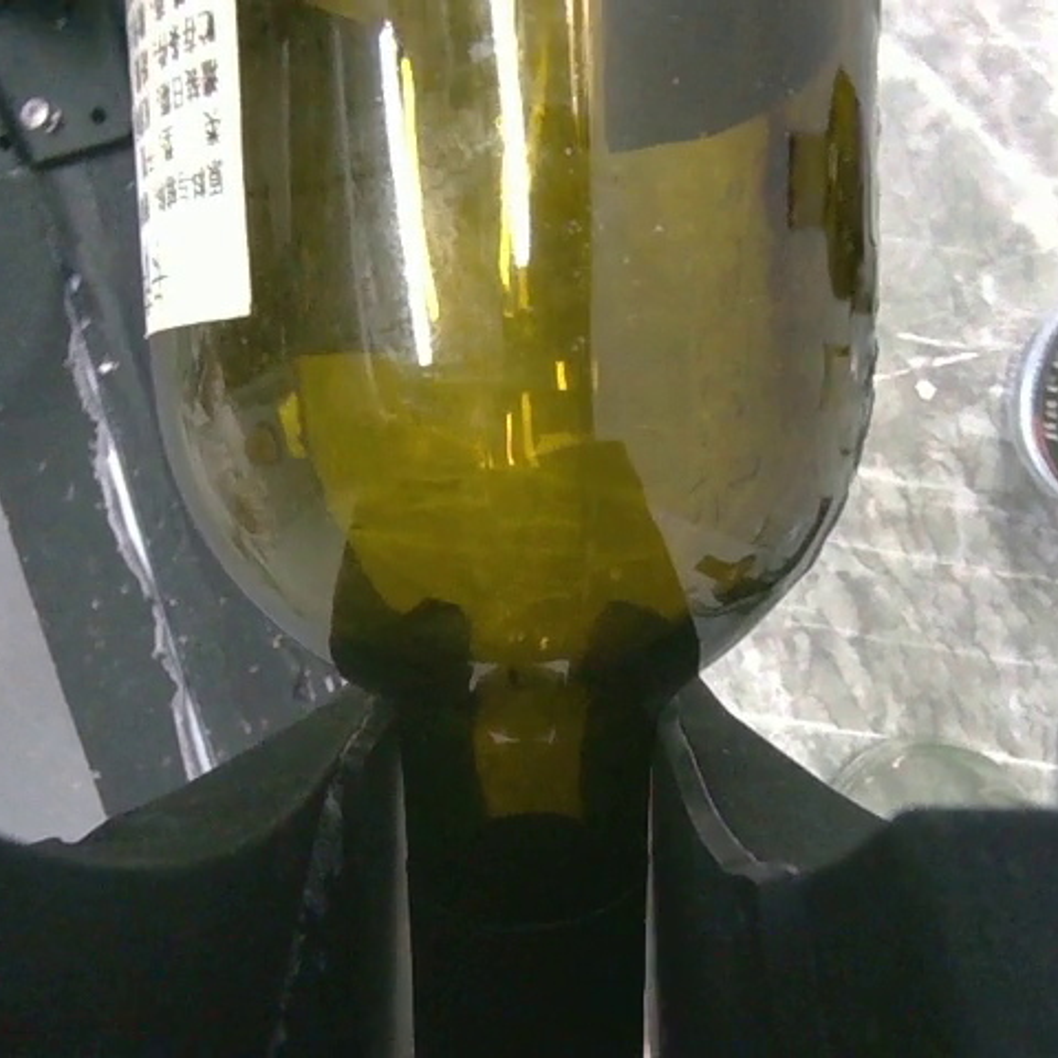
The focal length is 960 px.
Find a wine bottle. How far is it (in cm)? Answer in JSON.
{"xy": [505, 210], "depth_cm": 8.7}
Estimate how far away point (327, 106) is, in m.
0.087
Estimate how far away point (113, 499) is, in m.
0.394
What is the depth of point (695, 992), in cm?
7.6
